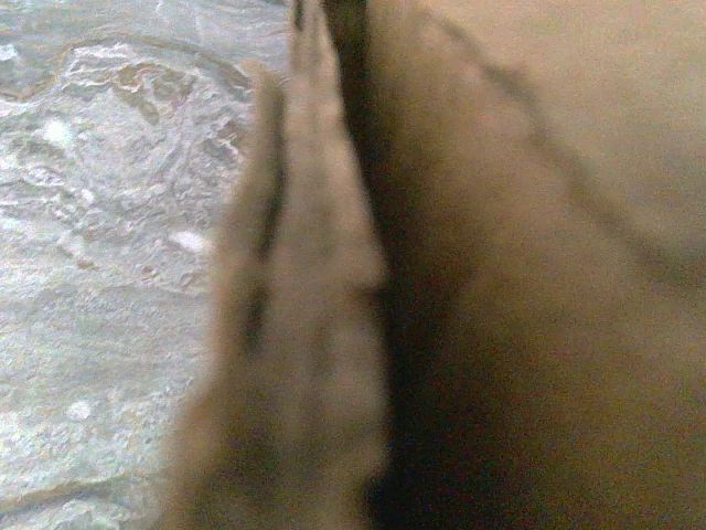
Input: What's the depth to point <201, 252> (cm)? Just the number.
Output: 27.9
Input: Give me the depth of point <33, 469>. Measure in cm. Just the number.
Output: 21.9
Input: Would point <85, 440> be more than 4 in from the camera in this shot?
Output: Yes
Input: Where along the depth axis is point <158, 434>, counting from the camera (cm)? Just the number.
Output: 24.1
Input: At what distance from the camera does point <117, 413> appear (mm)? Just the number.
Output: 238
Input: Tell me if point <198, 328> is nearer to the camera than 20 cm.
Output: No
